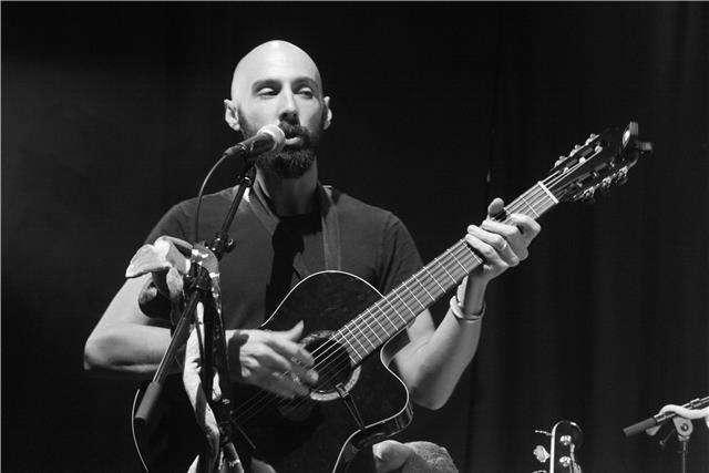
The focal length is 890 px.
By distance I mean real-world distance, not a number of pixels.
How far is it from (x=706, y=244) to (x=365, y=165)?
1538 millimetres

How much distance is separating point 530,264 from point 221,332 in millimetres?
2183

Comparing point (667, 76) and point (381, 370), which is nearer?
point (381, 370)

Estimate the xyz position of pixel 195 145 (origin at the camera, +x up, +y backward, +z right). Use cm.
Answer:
(43, -419, -75)

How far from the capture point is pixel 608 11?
3.87m

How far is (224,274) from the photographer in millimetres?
2520

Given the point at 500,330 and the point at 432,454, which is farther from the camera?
the point at 500,330

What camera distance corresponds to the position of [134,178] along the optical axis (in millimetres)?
4215

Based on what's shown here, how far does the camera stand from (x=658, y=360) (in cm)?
368

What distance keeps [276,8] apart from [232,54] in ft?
1.01

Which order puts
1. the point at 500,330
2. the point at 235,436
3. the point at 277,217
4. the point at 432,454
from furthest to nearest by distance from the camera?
1. the point at 500,330
2. the point at 432,454
3. the point at 277,217
4. the point at 235,436

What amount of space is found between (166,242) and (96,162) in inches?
89.9

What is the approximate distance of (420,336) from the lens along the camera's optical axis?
253cm

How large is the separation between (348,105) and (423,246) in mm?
753

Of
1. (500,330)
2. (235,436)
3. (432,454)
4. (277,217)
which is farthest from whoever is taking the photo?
(500,330)

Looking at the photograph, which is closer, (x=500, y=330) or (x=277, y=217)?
(x=277, y=217)

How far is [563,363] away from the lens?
3.85 meters

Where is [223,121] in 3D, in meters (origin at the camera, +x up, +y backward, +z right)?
(0.54, -4.20, -0.62)

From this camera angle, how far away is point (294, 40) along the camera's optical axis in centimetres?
423

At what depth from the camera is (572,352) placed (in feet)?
12.6

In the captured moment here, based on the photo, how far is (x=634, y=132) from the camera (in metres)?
2.33

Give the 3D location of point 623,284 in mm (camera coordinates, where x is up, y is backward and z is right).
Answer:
(-200, -3758, 1130)

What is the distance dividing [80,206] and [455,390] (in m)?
1.94
